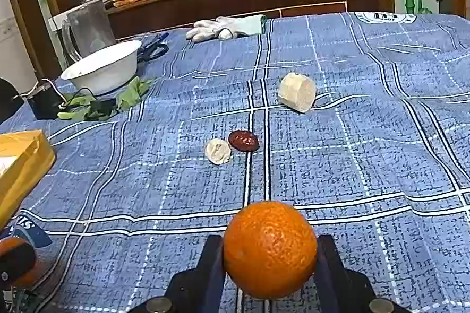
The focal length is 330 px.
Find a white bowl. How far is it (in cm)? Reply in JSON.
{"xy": [104, 70], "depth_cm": 44.4}
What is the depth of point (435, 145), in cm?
25.3
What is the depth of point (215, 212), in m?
0.236
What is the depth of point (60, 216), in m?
0.255
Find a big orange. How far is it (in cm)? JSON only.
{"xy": [270, 243], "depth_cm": 10.0}
